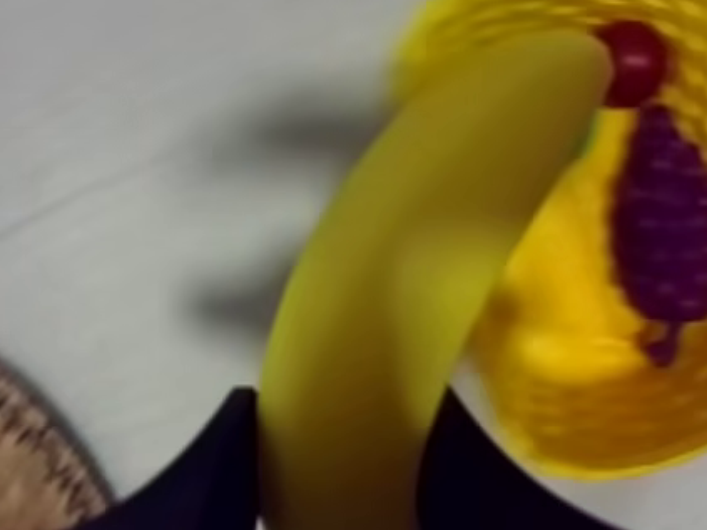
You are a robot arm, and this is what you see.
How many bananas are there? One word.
One
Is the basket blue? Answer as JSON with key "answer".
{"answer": "no"}
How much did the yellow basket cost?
The photo can't show what the basket cost.
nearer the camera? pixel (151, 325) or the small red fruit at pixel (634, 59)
small red fruit at pixel (634, 59)
